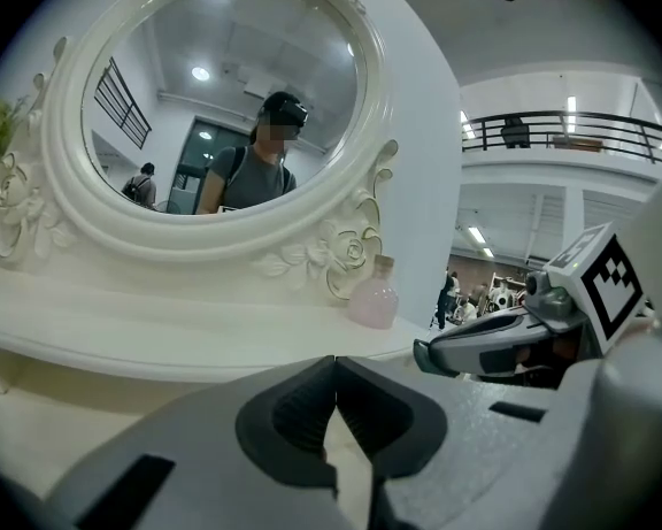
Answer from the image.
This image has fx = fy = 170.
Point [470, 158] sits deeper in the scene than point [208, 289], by 67 inches.
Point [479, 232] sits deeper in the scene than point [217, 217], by 122 inches.
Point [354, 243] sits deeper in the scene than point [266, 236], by 3 inches.
